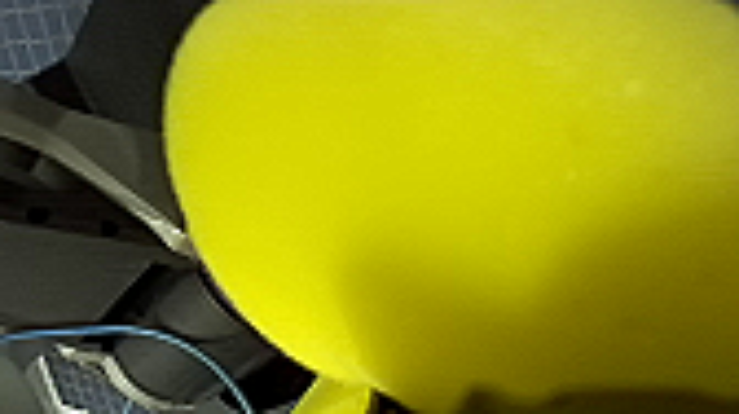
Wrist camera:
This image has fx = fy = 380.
The point at [32, 240] sits 19.2 centimeters from the camera.
The depth offset of the point at [32, 50] relative to the point at [107, 187] is 51.5 centimeters.
The depth of the point at [125, 143] is 22.1 centimeters.
